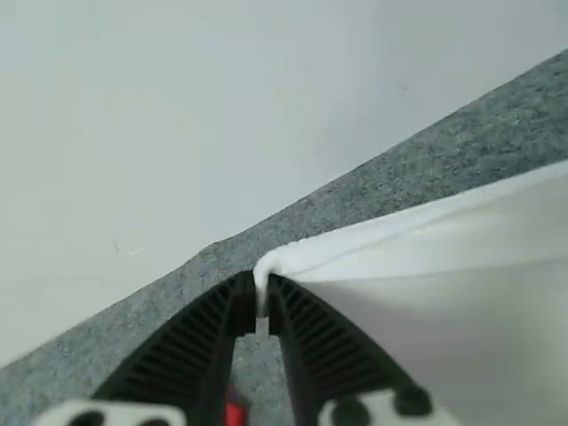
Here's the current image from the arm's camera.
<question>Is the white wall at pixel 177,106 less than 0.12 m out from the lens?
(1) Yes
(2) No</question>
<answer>2</answer>
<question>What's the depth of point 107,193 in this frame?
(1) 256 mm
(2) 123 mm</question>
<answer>1</answer>
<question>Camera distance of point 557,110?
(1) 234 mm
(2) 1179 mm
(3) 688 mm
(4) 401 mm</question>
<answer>1</answer>
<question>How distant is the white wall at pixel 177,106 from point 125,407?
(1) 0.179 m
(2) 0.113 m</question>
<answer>1</answer>
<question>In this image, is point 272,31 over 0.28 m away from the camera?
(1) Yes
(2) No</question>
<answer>2</answer>
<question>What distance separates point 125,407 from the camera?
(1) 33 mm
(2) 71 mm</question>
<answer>2</answer>
